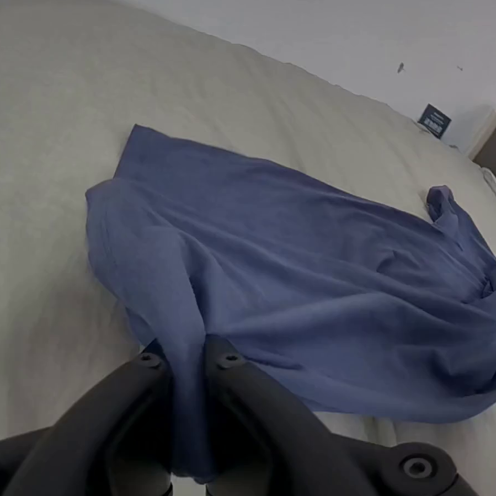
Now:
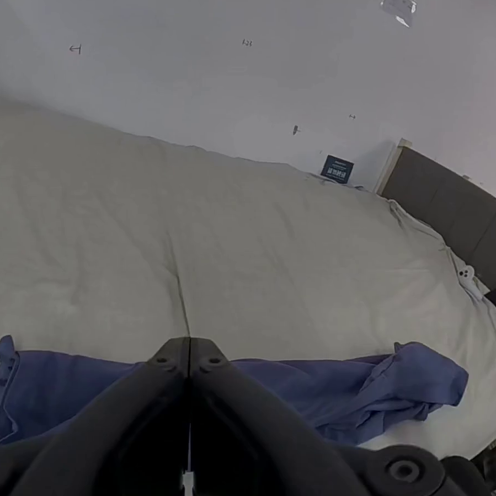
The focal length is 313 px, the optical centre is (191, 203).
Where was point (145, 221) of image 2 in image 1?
[263, 134]
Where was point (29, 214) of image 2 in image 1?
[103, 104]
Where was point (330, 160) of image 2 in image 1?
[429, 109]
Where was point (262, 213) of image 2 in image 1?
[382, 152]
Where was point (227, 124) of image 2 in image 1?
[329, 46]
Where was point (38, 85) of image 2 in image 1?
out of view
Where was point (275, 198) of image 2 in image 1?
[388, 138]
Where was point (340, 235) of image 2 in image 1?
[454, 197]
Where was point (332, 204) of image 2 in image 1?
[438, 159]
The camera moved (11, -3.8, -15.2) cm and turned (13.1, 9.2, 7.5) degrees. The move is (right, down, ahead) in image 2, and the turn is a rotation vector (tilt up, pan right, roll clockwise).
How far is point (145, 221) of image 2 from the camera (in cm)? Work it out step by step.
In image 1: (263, 134)
Lens distortion: small
Without the rotation = (263, 134) rotated by (-13.1, -9.2, -7.5) degrees = (206, 202)
Shift in x = 206 − 145 = 61 px
Pixels from centre = 206 − 191 = 15 px
Depth = (focal length × move right − pixels from centre × move ahead) ÷ shift = (313 × 11 − 15 × (-15.2)) ÷ 61 = (3443 − (-228)) ÷ 61 = 3671 ÷ 61 = 60.2 cm
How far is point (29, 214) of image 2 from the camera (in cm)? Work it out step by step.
In image 1: (103, 104)
Lens distortion: too large to triangulate
Depth by eye ≈ 48.9 cm
